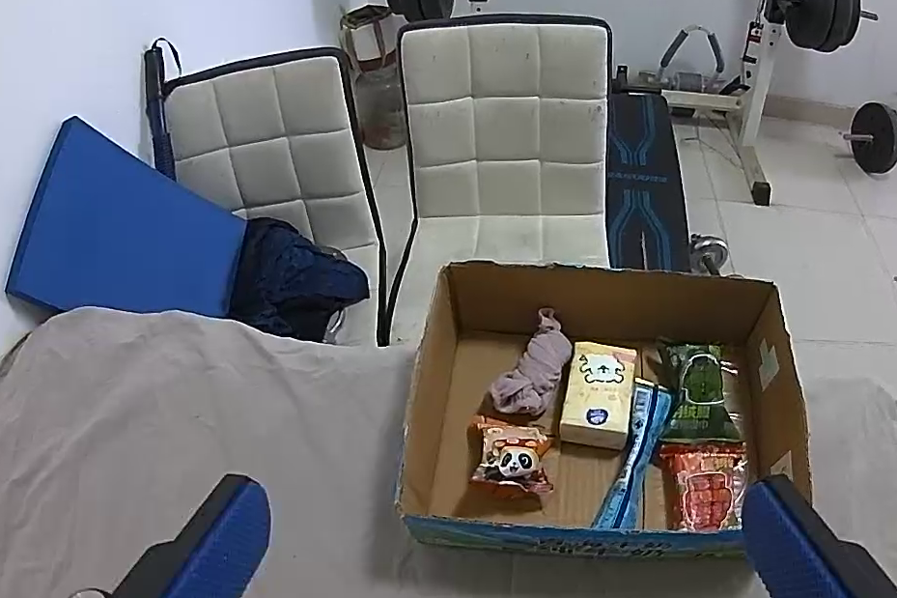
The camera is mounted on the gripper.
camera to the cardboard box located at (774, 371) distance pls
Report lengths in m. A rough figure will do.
about 0.52 m
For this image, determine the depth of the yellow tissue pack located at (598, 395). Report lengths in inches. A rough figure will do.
about 21 in
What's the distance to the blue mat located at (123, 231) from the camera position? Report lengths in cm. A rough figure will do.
about 80 cm
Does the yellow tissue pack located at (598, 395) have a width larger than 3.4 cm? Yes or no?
yes
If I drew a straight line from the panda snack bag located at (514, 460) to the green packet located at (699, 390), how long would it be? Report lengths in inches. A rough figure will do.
about 8 in
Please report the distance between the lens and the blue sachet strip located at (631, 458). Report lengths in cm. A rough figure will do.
about 52 cm
